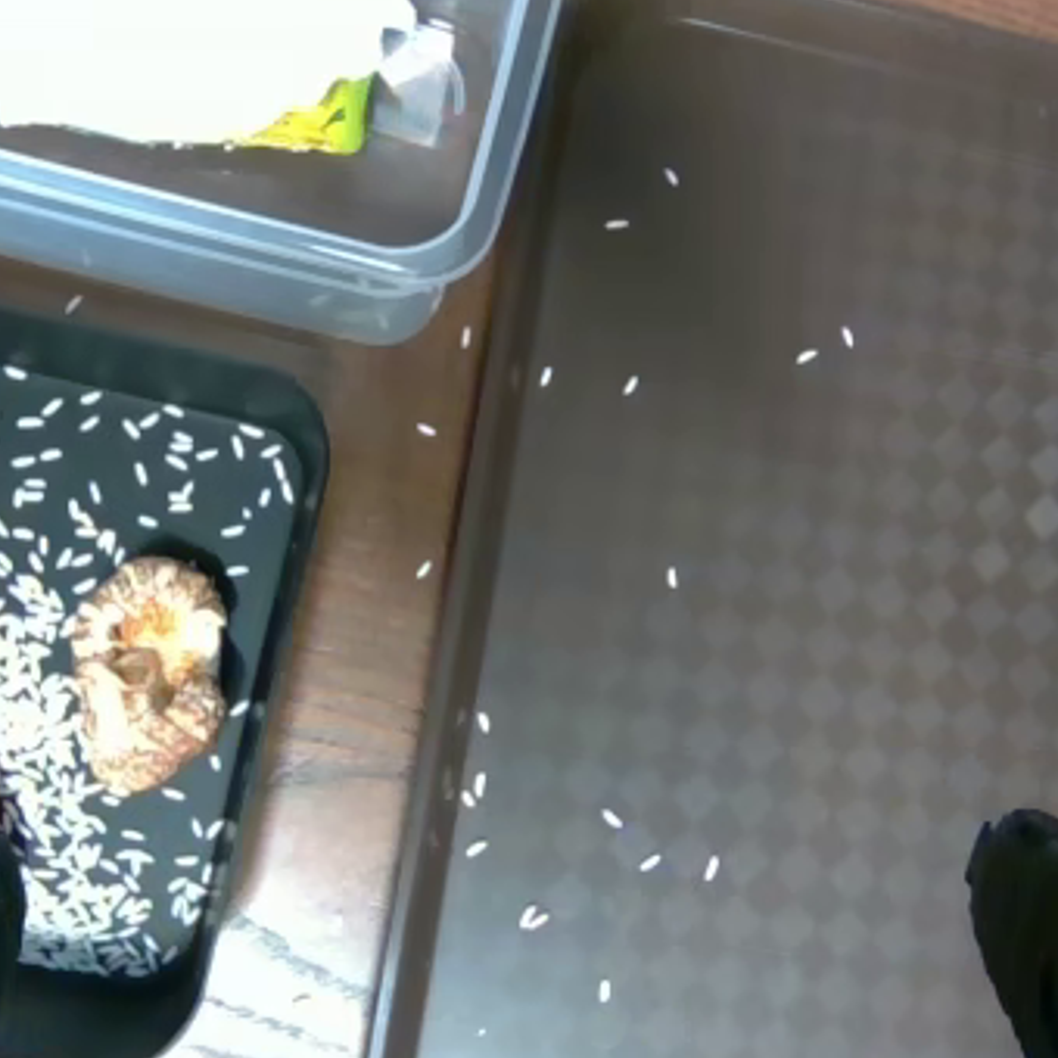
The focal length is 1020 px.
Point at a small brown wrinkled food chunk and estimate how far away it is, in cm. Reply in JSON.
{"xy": [150, 617], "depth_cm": 28.2}
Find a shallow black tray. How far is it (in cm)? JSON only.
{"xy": [1047, 231], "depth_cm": 34.7}
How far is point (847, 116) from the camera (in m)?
0.342
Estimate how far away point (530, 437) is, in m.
0.318
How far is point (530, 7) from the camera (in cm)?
25.1
